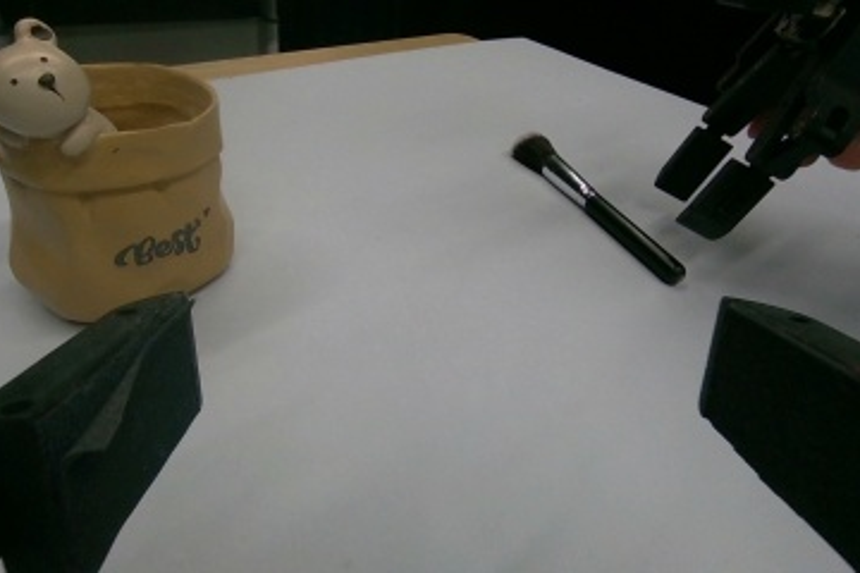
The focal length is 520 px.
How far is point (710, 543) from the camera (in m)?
0.167
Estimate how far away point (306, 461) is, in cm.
17.0
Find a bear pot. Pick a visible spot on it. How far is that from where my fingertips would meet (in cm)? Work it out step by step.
Where the fingertips would meet: at (441, 321), depth ≈ 11.4 cm
Bear pot: at (115, 204), depth ≈ 17.5 cm
Forward = object depth − fingertip depth = 17.5 − 11.4 = 6.1 cm
Right of the fingertips ≈ -10.5 cm
Down from the fingertips ≈ -3.6 cm
Total distance = √(forward² + right² + down²) = √(6.1² + (-10.5)² + (-3.6)²) = 12.7 cm
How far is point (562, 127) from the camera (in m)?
0.429
